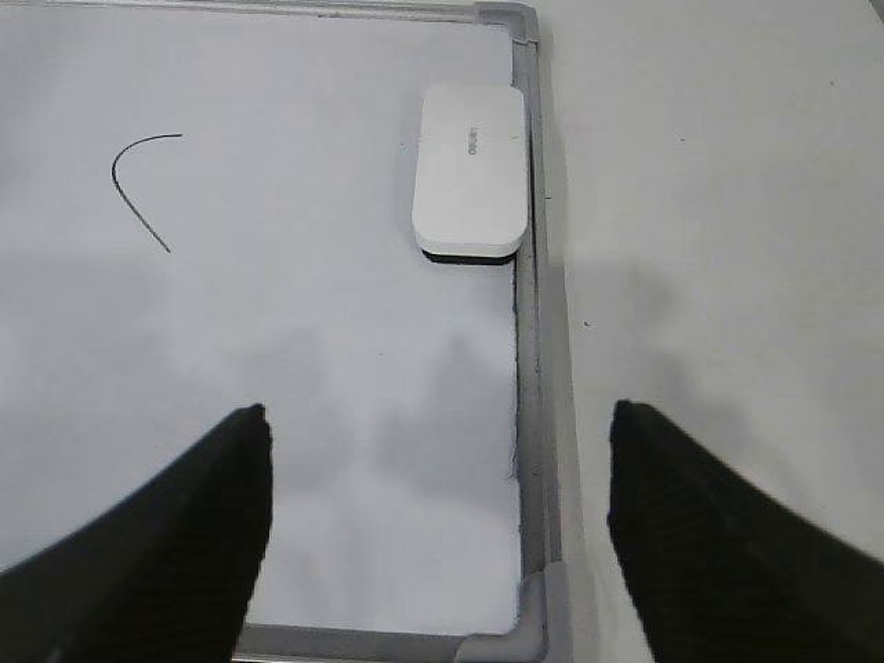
**How far must the arm move sideways so the gripper is aligned with the white eraser at (x=471, y=185)? In mm, please.**
right: 23 mm

**Tool tip moves 200 mm along its heading. Still short of the white eraser at (x=471, y=185) afterwards? True or false?**
true

